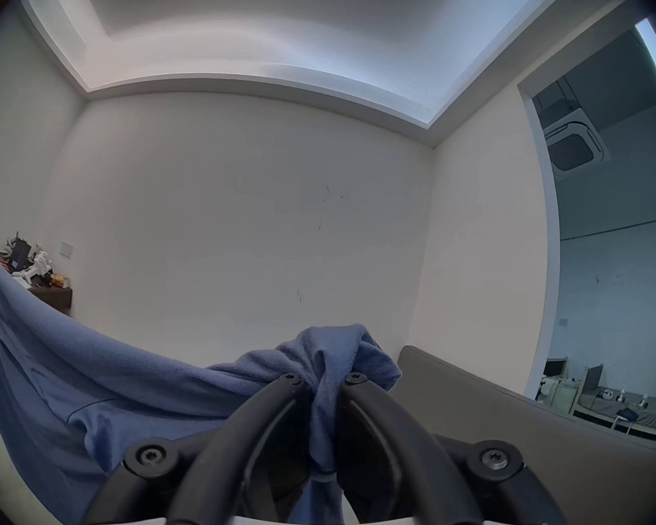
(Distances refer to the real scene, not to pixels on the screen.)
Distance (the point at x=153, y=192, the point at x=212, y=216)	465 millimetres.
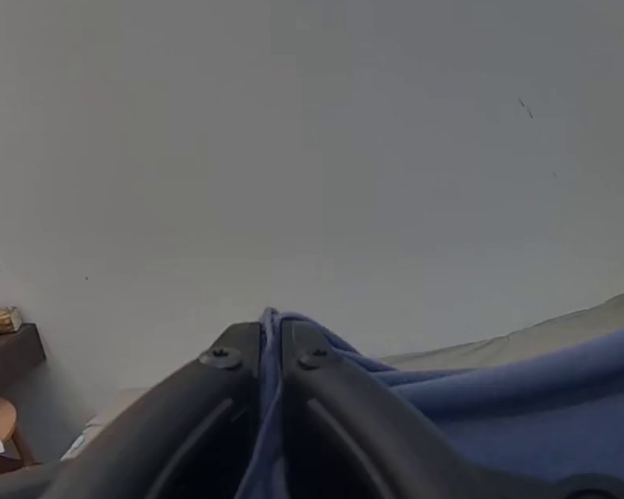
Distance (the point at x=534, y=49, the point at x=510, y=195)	421 millimetres.
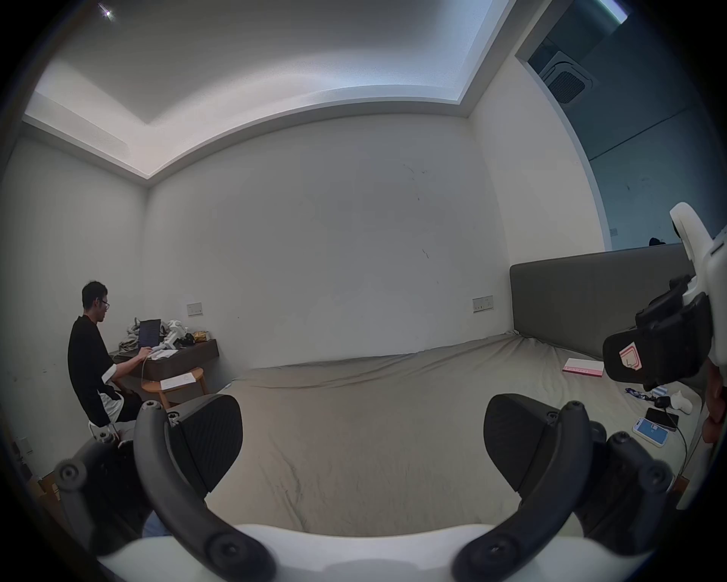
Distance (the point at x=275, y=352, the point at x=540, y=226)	1949 millimetres.
